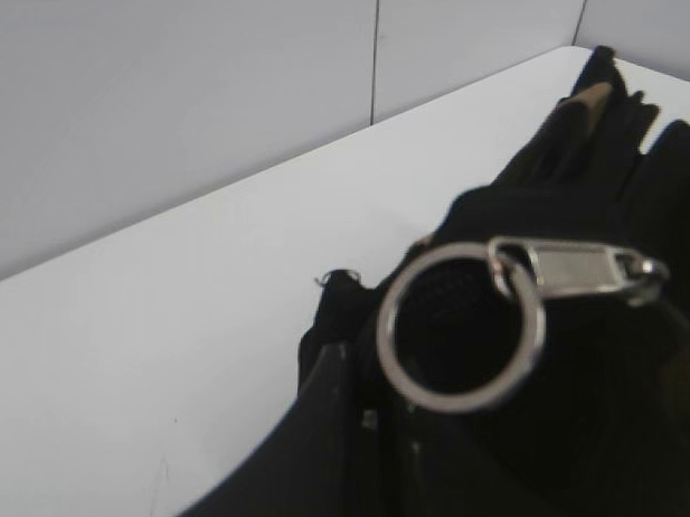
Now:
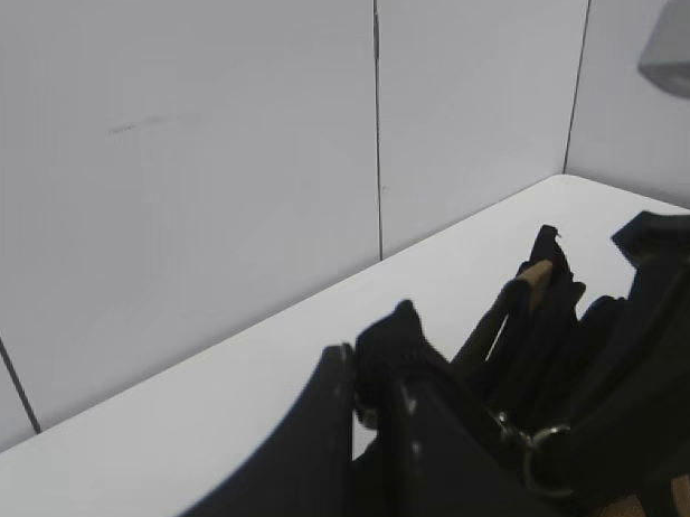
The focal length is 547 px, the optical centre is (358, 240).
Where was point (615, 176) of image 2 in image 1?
[629, 51]
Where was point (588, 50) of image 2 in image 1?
out of view
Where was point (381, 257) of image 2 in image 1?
[372, 122]
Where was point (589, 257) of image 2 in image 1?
hidden
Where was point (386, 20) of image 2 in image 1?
out of view
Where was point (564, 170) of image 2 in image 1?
[573, 43]
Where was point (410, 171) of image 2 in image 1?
[412, 20]
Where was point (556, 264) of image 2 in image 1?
[615, 88]
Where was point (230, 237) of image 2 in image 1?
[200, 75]
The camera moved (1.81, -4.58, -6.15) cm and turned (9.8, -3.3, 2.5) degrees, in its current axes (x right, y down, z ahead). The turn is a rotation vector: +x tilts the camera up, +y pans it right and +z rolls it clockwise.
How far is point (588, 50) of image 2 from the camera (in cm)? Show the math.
Match in image 1: out of view, so can't triangulate
Depth ≈ 76.9 cm
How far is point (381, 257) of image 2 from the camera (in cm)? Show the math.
Match in image 1: (372, 122)
Lens distortion: small
Corrected for the turn = (372, 122) rotated by (-9.8, 3.3, -2.5) degrees = (400, 216)
Disparity in y = 216 − 257 = -41 px
Pixels from centre = 216 − 240 = -24 px
Depth = (focal length × move down − pixels from centre × move ahead) / disparity = (547 × (-4.58) − (-24) × (-6.15)) / (-41) = (-2505.26 − 147.6) / (-41) = -2652.86 / (-41) = 64.7 cm
